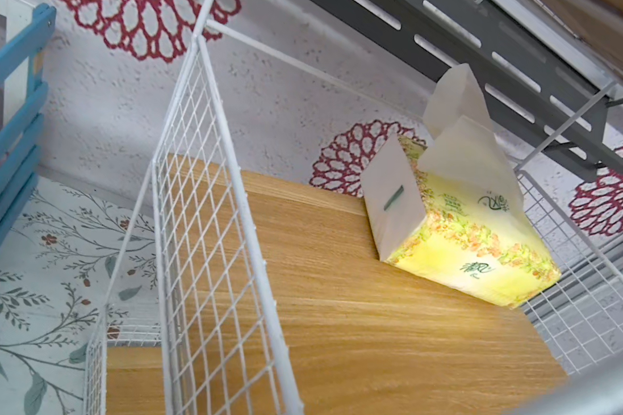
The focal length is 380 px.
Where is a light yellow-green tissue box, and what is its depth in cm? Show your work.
Pixel: (450, 231)
Edges: (433, 280), (480, 188)
Apparent size = sqrt((480 - 433)^2 + (280 - 188)^2) = 103 px
Real size ≈ 6.6 cm
Depth = focal length * real size / apparent size = 380 * 6.6 / 103 = 24.3 cm
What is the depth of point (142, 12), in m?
0.393
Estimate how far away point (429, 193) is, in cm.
23.9
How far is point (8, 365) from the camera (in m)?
0.341
